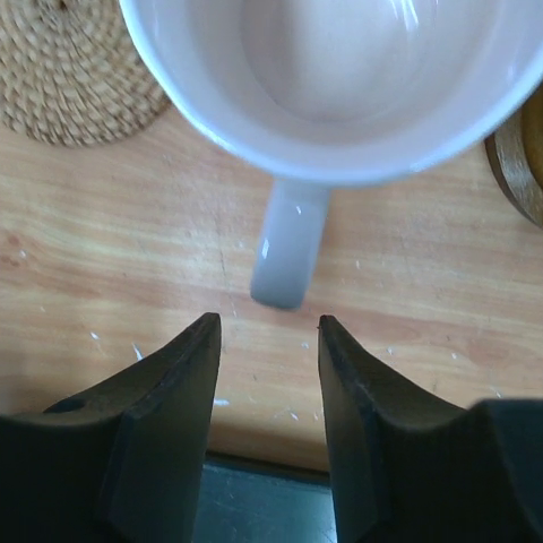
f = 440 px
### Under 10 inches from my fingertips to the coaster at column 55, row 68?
yes

